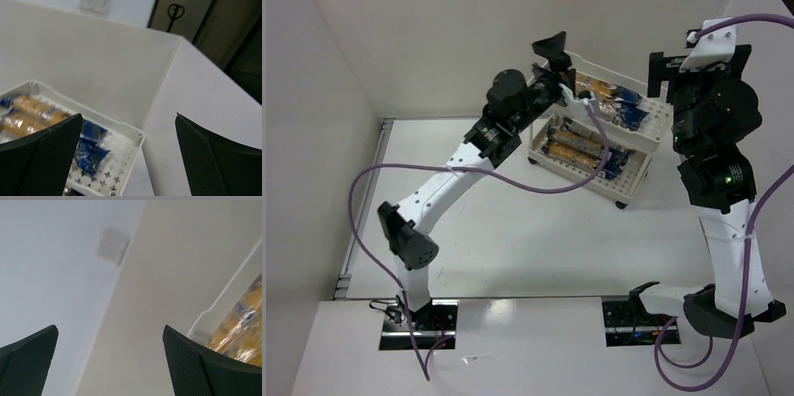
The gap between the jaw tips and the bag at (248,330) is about 236 mm.
